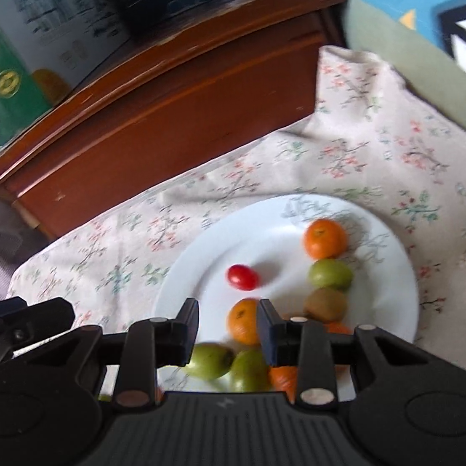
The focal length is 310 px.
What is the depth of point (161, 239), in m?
0.336
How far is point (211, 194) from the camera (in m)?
0.347
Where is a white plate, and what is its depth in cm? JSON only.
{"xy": [395, 252], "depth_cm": 20.0}
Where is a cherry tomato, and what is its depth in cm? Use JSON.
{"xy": [241, 277], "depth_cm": 24.1}
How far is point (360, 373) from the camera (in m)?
0.074
